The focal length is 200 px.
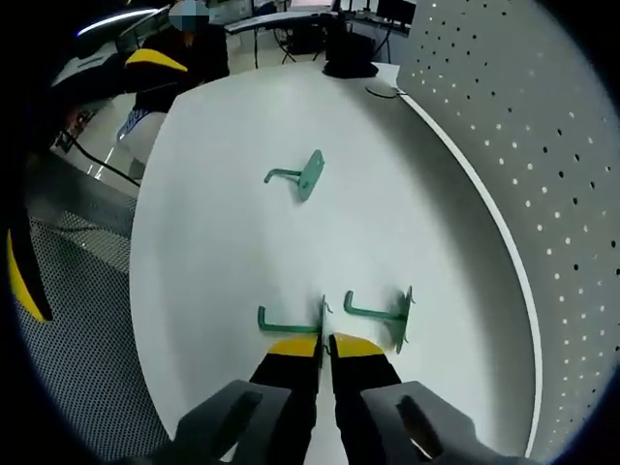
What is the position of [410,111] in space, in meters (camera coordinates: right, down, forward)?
(0.128, -0.182, 0.235)

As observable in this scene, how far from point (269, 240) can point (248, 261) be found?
0.071 ft

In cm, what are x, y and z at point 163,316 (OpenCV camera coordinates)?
(-12.3, 6.1, 11.5)

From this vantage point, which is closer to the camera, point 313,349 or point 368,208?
point 313,349

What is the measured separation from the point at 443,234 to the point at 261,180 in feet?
0.540

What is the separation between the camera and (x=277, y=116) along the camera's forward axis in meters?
0.210

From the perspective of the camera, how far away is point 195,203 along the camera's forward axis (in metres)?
0.156

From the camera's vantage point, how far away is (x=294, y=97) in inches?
9.17

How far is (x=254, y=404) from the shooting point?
0.148 ft

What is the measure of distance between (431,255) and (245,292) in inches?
5.60

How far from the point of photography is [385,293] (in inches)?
5.24

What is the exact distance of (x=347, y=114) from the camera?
216 millimetres

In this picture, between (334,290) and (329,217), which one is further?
(329,217)

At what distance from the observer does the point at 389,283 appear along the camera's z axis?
0.136 metres

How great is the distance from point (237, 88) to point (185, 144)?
14.9 centimetres

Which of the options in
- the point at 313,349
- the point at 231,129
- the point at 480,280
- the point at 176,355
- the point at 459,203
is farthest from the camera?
the point at 231,129

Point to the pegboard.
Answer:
(523, 145)

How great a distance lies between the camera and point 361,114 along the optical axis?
0.718 feet
